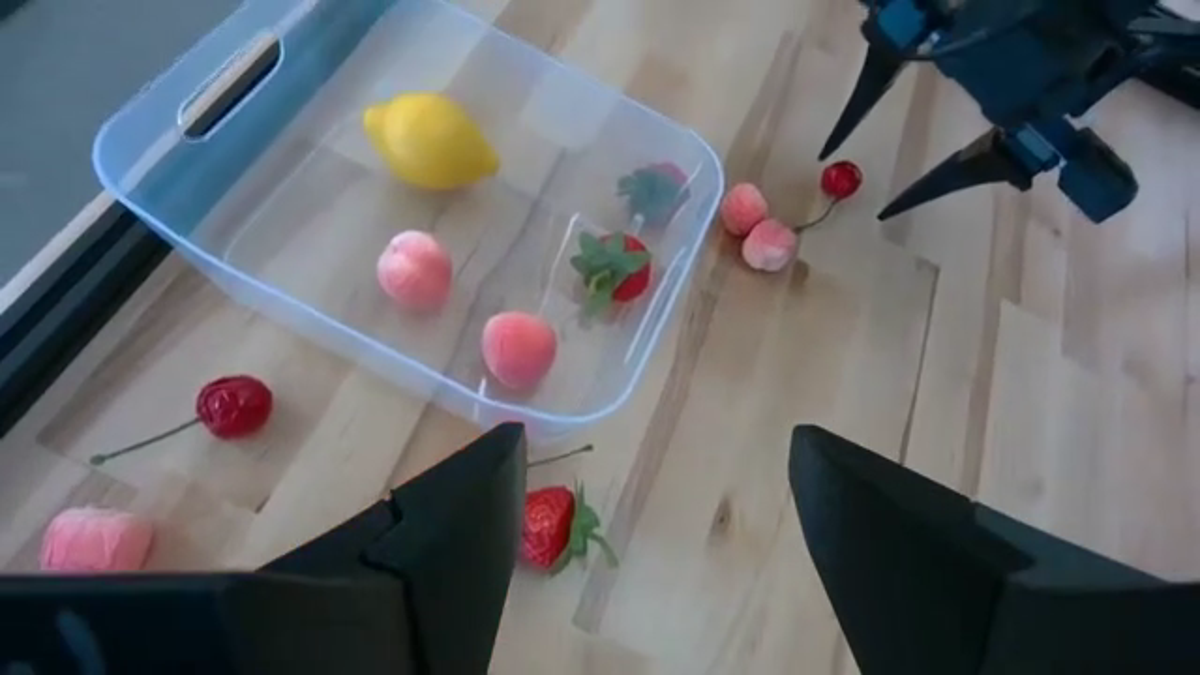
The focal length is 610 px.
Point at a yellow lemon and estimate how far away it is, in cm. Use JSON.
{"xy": [432, 139], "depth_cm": 27.3}
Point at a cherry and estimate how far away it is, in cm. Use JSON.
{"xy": [237, 405], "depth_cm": 23.0}
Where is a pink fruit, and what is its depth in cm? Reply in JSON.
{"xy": [94, 540], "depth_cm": 20.0}
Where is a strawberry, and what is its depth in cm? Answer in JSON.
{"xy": [550, 525], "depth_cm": 23.1}
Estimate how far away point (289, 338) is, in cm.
26.1
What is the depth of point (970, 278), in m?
0.369
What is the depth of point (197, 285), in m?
0.260
